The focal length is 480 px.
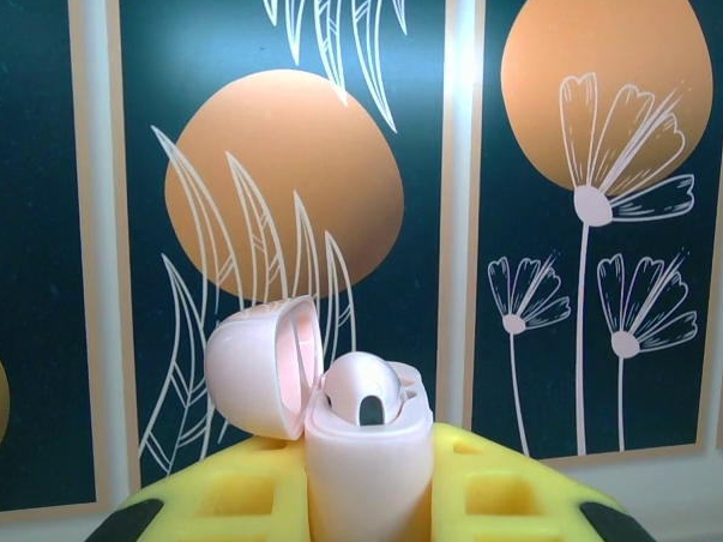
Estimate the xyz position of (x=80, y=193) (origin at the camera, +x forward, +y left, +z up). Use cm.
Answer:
(43.5, 25.8, 7.1)

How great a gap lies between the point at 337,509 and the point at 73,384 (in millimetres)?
477

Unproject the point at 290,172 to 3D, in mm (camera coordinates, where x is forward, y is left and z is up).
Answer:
(467, 69, 97)

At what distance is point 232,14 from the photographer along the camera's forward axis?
44.3 centimetres

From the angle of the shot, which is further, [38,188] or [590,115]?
[590,115]

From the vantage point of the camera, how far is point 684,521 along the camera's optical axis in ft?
1.956

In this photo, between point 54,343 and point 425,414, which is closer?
point 425,414

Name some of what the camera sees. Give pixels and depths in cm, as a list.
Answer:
- pale pink charging case [369, 467]: 6.4 cm

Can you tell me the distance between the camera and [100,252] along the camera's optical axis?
44.3cm

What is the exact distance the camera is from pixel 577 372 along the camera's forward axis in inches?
21.64

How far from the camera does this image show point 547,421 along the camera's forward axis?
1.801 ft

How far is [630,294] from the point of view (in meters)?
0.553

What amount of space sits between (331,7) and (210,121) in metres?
0.161

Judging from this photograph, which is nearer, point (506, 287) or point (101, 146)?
point (101, 146)

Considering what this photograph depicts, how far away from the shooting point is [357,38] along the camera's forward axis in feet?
1.532

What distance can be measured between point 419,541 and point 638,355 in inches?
23.46

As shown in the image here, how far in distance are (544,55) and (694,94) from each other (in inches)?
7.66

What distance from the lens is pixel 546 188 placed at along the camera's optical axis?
520 millimetres
